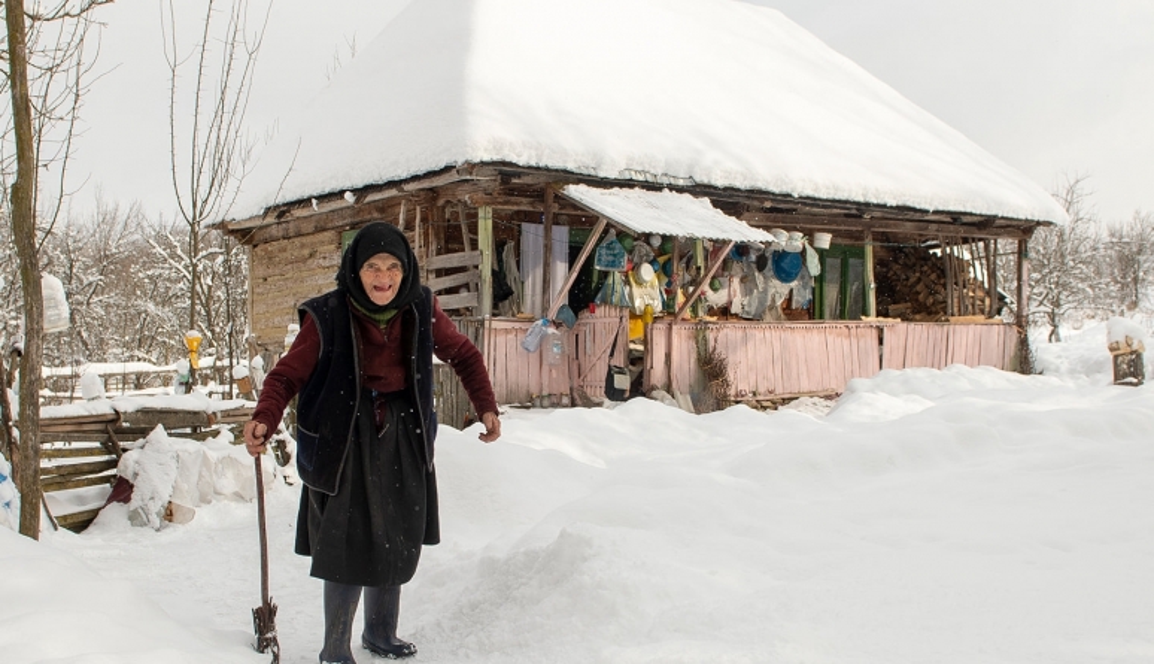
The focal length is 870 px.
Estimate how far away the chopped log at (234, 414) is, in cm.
691.4
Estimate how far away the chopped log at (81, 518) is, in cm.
584.0
